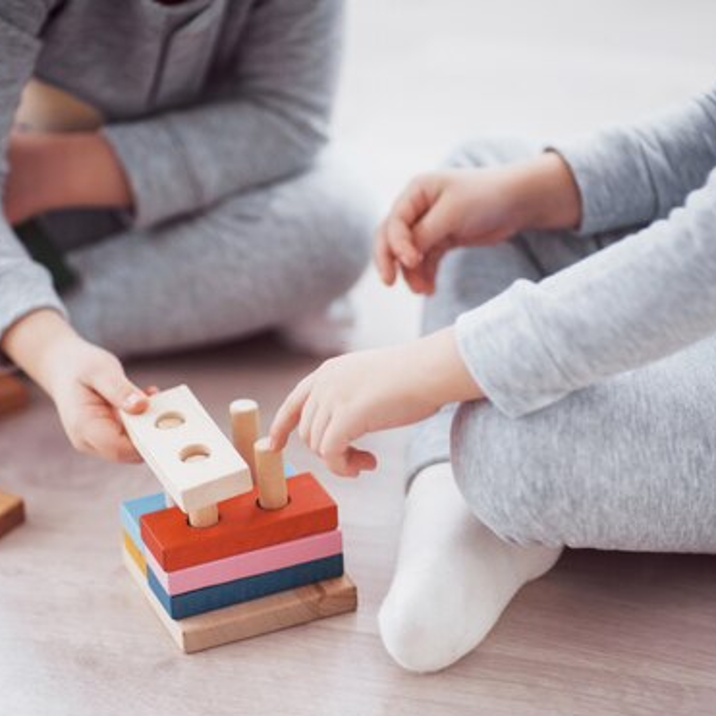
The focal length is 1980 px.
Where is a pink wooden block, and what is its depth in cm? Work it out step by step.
Pixel: (247, 562)
Edges: (159, 581), (342, 543)
Span in the image = √((342 − 159)² + (581 − 543)²) = 187 px
Physical span ≈ 10.4 cm
Depth = focal length × physical span / span in the image = 1980 × 10.4 / 187 = 110.1 cm
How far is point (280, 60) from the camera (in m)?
1.376
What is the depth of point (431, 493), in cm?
116.9
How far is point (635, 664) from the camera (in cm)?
108.6
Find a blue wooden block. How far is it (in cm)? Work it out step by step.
Pixel: (246, 587)
Edges: (159, 601), (342, 568)
Span in the image = √((342 − 159)² + (601 − 568)²) = 186 px
Physical span ≈ 10.5 cm
Depth = focal length × physical span / span in the image = 1980 × 10.5 / 186 = 111.8 cm
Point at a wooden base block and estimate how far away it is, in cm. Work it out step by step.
Pixel: (249, 612)
Edges: (155, 614), (356, 605)
Span in the image = √((356 − 155)² + (614 − 605)²) = 201 px
Physical span ≈ 11.3 cm
Depth = focal length × physical span / span in the image = 1980 × 11.3 / 201 = 111.3 cm
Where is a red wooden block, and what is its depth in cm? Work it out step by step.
Pixel: (240, 525)
Edges: (147, 547), (334, 504)
Span in the image = √((334 − 147)² + (547 − 504)²) = 192 px
Physical span ≈ 10.6 cm
Depth = focal length × physical span / span in the image = 1980 × 10.6 / 192 = 109.3 cm
